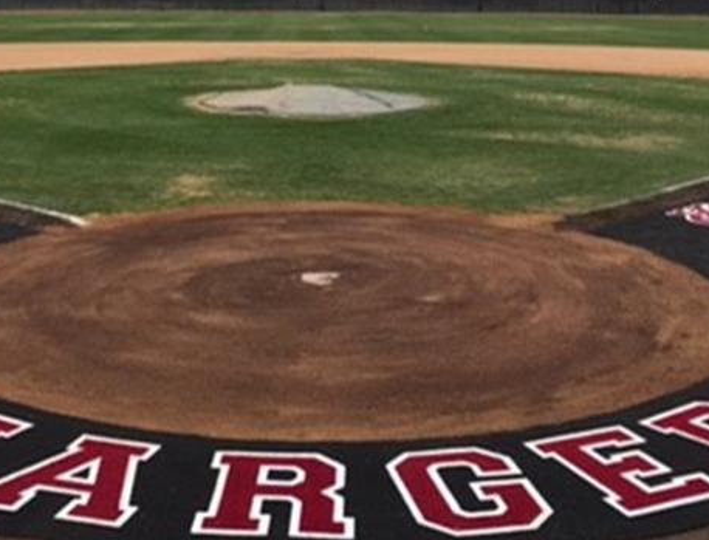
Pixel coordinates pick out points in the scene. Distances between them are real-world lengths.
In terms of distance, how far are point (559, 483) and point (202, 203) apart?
8.39 m

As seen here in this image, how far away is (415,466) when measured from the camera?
6.74m

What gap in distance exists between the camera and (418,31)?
2030 inches

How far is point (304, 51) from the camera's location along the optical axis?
38344 millimetres

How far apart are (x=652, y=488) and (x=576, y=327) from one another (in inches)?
113

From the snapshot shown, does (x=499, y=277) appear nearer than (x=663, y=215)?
Yes

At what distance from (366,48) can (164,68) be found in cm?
1050

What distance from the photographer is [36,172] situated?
16184 millimetres

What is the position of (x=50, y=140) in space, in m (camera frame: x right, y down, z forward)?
(-5.13, -2.19, 19.17)

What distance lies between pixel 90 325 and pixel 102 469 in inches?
107

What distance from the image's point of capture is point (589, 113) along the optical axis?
23367 millimetres

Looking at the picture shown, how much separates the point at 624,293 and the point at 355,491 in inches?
186

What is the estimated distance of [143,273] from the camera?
35.1ft

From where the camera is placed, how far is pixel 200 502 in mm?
6254

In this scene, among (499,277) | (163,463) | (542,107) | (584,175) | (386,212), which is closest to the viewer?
(163,463)

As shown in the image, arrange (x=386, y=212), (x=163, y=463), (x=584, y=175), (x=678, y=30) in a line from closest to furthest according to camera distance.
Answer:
1. (x=163, y=463)
2. (x=386, y=212)
3. (x=584, y=175)
4. (x=678, y=30)

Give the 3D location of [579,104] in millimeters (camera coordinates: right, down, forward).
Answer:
(4868, -3582, 24872)

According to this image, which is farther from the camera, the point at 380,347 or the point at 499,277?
the point at 499,277

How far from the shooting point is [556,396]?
7797mm

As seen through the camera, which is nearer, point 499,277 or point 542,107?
point 499,277

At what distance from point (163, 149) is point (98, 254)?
709 cm

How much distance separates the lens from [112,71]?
30.8m

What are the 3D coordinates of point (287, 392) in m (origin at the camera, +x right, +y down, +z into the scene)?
(-0.46, 0.84, 7.82)
